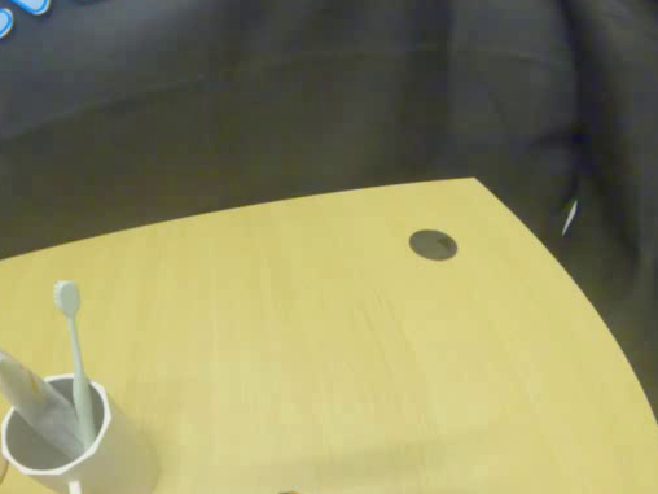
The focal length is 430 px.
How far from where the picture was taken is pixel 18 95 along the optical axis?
0.411 meters

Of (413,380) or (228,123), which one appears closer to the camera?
(413,380)

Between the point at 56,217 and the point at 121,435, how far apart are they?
463 mm

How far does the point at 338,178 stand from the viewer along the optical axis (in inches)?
23.20

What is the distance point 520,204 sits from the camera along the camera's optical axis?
2.151 ft

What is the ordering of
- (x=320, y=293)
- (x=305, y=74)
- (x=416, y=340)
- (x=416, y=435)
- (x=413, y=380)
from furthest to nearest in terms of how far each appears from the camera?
(x=305, y=74)
(x=320, y=293)
(x=416, y=340)
(x=413, y=380)
(x=416, y=435)

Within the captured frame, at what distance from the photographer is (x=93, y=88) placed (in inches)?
17.18

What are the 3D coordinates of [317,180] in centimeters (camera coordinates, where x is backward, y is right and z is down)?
(-58.2, -1.1, -10.4)

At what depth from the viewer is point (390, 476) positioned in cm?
24.4

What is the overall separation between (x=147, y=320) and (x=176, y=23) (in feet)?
1.312

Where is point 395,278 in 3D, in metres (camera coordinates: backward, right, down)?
(-0.422, 0.069, 0.033)

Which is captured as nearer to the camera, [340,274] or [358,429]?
[358,429]

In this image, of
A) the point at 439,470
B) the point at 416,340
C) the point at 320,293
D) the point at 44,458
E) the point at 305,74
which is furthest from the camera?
the point at 305,74

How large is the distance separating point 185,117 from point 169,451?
0.435m

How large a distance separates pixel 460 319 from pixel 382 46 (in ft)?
1.294

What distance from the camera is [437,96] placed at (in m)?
0.557

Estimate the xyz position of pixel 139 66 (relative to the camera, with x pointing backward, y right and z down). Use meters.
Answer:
(-0.436, -0.205, -0.264)

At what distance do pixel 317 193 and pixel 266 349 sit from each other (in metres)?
0.312

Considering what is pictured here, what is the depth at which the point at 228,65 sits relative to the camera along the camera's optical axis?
1.525 feet

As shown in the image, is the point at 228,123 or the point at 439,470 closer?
the point at 439,470

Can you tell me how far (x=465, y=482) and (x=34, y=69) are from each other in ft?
2.176

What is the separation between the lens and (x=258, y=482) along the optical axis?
23.7cm

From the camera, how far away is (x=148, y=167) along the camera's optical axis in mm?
511
